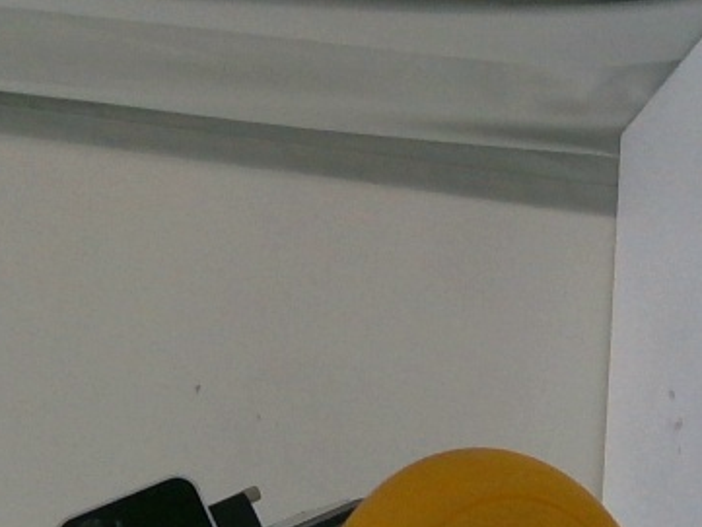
what is distance of point column 140, row 372 to the camera
Report lengths in centimeters. Tell me briefly.
About 80.5 cm.
Is the gap between the camera and point column 49, row 35 smaller than 50 cm? Write 1 for yes and 0 for no.
0
Between point column 140, row 372 and point column 49, row 35, how far is it, in centimeters? Tell me briefly.
Approximately 33.7 cm.
Quick one: depth of point column 273, row 448, in centimeters? Tell me briefly.
79.1 cm, roughly.
